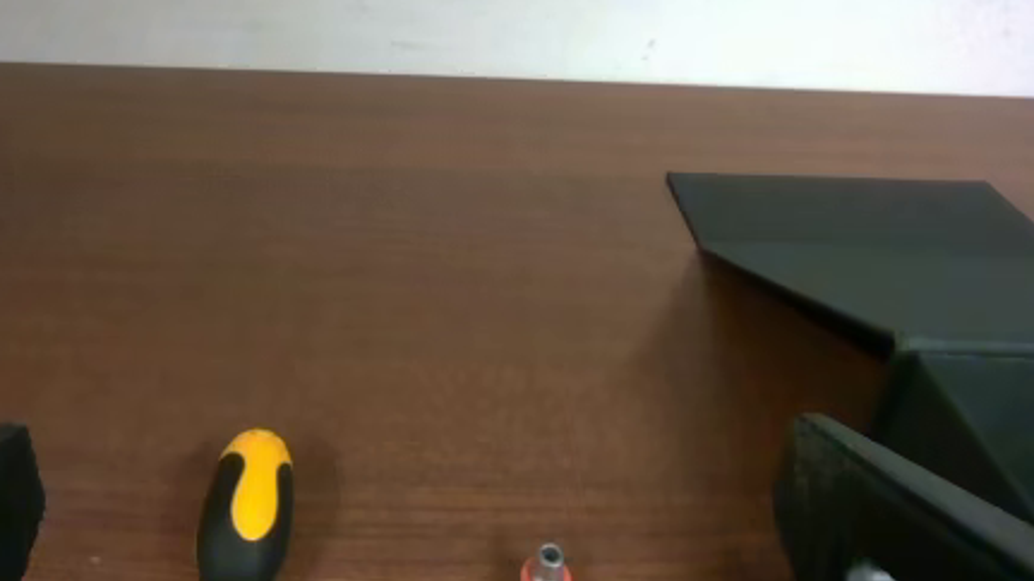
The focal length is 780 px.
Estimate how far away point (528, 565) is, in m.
0.255
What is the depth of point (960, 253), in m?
0.428
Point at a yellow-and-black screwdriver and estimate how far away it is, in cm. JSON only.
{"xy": [248, 507], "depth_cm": 24.8}
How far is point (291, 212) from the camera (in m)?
0.453
